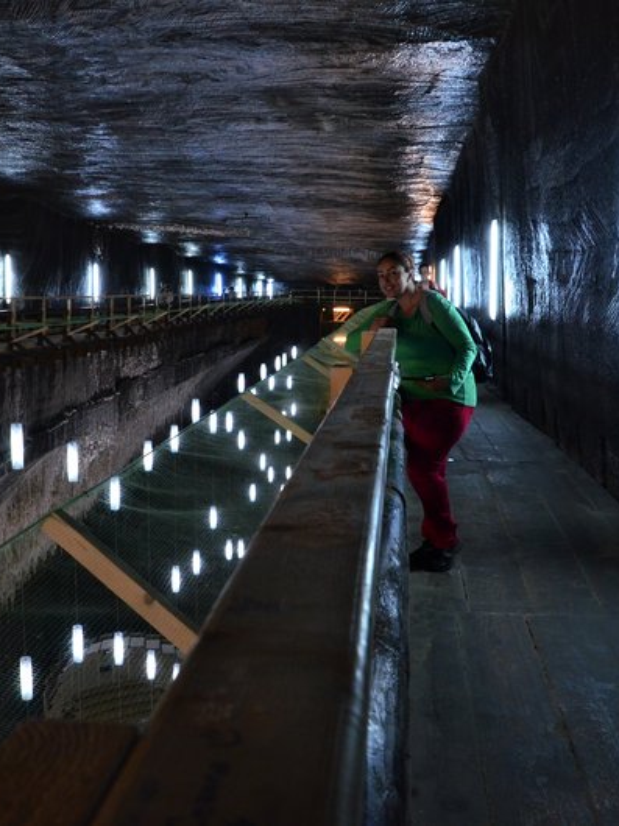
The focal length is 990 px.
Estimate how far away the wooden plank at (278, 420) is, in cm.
436.3
